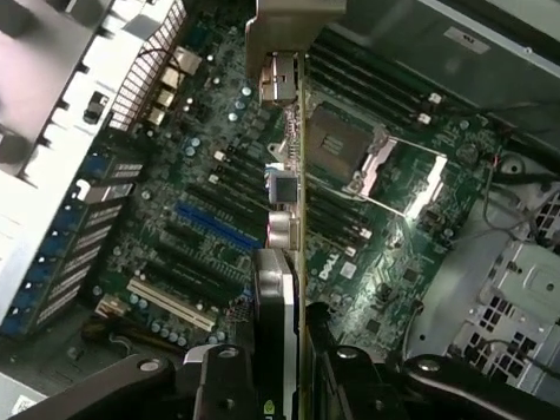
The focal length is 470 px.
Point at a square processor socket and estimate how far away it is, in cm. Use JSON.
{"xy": [338, 144], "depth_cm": 42.6}
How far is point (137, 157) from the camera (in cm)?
38.7
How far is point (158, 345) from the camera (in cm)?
41.9
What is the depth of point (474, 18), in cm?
28.0
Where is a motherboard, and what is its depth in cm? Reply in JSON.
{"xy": [396, 171], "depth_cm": 42.9}
